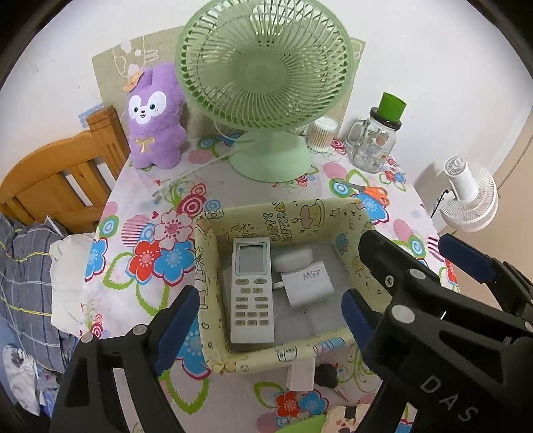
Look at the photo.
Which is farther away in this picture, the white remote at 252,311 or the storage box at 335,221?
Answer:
storage box
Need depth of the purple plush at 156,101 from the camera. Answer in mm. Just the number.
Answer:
279
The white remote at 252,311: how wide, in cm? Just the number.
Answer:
4.3
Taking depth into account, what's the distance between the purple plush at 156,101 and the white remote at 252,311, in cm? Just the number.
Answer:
38.5
